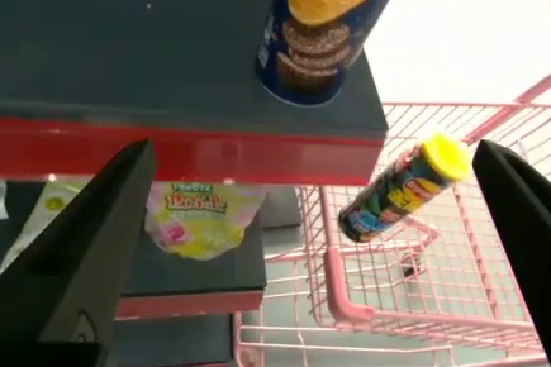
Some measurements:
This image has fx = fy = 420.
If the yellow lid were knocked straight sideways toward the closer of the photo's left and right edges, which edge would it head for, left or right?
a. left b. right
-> b
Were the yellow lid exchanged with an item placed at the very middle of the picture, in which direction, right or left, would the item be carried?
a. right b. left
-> a
